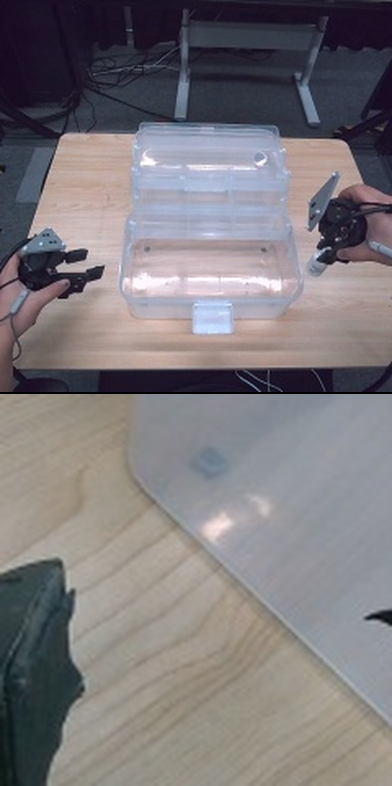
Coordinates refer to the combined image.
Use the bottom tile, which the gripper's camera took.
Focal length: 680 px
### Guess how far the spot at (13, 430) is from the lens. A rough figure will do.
The spot at (13, 430) is at a depth of 22cm.

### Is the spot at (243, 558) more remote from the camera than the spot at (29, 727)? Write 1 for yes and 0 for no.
1

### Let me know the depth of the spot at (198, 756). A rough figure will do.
The camera's distance to the spot at (198, 756) comes out to 17cm.

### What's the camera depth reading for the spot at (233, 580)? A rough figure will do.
From the viewpoint of this photo, the spot at (233, 580) is 21cm away.

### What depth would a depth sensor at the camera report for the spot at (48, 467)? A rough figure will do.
In this image, the depth of the spot at (48, 467) is roughly 22cm.

